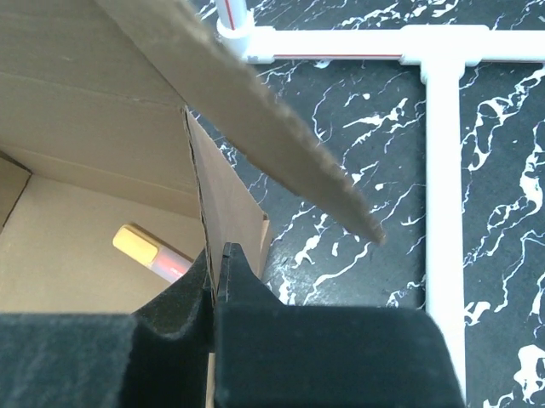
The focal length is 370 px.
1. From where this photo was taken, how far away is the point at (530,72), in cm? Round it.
About 36 cm
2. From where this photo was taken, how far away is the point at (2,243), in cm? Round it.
About 33 cm
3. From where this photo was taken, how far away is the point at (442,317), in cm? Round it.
About 28 cm
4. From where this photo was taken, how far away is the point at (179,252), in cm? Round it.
About 31 cm
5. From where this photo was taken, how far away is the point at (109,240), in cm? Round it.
About 32 cm
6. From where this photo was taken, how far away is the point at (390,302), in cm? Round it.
About 30 cm
